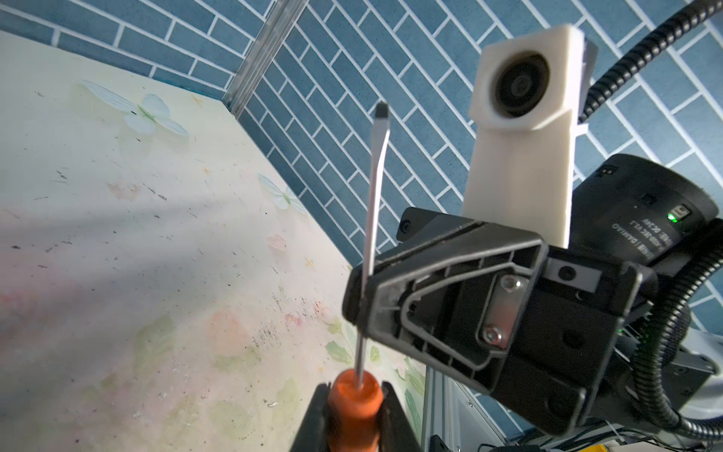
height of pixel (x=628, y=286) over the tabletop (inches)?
10.8 inches
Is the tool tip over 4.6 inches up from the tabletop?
Yes
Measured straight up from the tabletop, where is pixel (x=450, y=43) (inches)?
15.1 inches
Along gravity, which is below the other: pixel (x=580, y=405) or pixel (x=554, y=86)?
Pixel (x=580, y=405)
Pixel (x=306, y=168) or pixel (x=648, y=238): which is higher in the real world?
Pixel (x=648, y=238)
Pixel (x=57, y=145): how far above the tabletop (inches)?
0.0 inches
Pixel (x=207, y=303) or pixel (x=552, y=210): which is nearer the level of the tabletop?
Pixel (x=207, y=303)
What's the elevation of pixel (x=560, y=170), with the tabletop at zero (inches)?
11.1 inches
